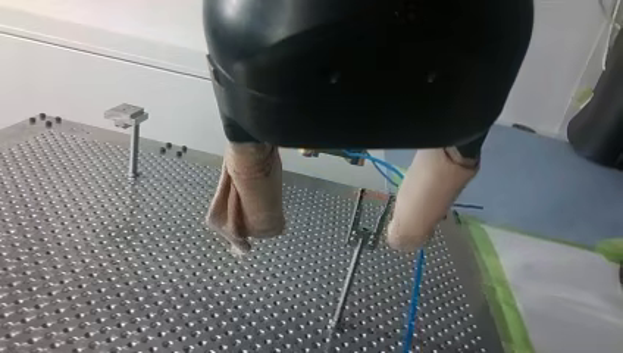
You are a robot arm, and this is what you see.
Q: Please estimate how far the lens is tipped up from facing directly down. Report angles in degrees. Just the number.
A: 66
